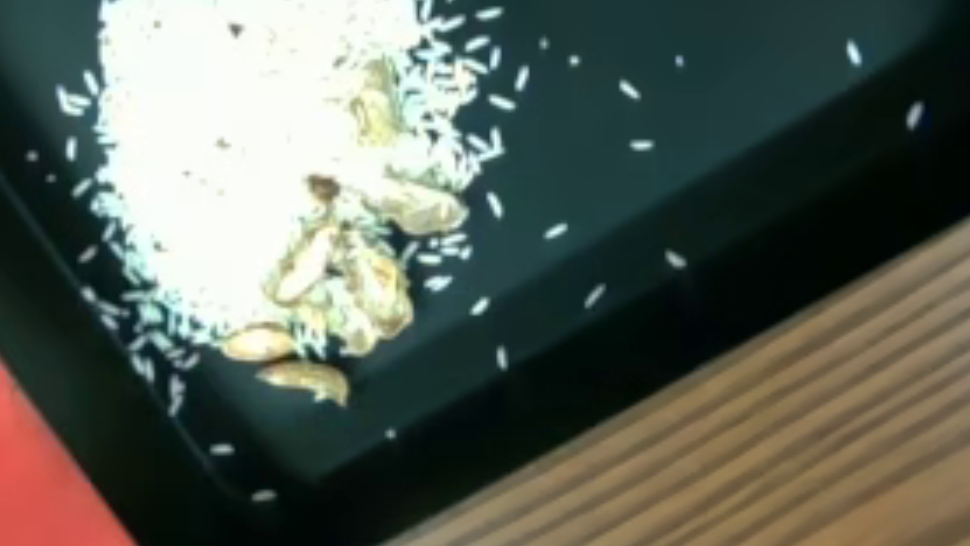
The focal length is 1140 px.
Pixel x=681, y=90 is 0.0 cm above the table.
